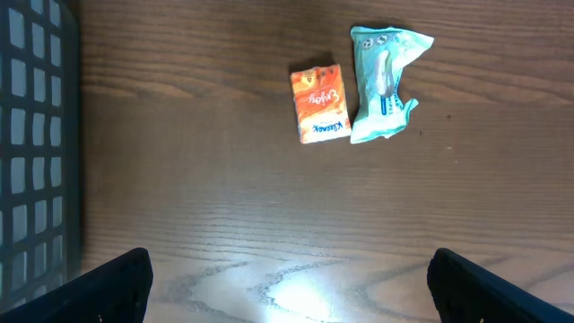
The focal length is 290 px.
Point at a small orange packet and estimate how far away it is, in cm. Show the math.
Pixel: (316, 82)
Edge pixels: (314, 67), (326, 139)
Apparent size = sqrt((326 - 314)^2 + (139 - 67)^2) = 73 px
Actual size: about 7.5 cm
Distance from the camera = focal length * actual size / apparent size = 290 * 7.5 / 73 = 29.8 cm
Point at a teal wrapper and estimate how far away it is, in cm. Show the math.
Pixel: (391, 46)
Edge pixels: (392, 28), (392, 135)
Apparent size = 135 - 28 = 107 px
Actual size: about 10.6 cm
Distance from the camera = focal length * actual size / apparent size = 290 * 10.6 / 107 = 28.7 cm
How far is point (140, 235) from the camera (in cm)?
31.9
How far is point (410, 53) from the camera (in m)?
0.29
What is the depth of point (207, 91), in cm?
31.8
